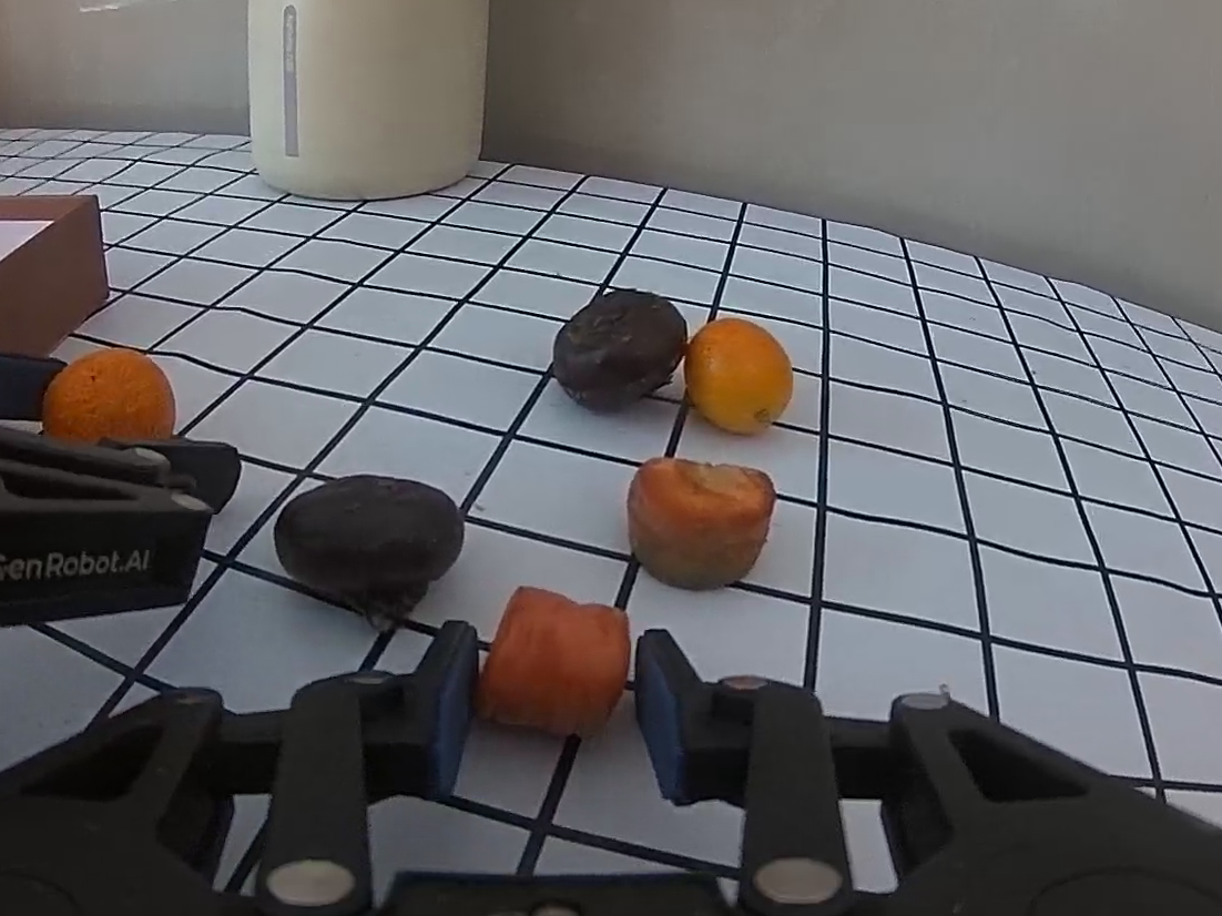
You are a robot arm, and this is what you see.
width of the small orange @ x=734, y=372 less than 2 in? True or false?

True

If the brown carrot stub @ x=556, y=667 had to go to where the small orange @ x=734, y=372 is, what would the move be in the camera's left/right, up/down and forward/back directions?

Right: 2.1 in, then up: 2.3 in, then forward: 4.3 in

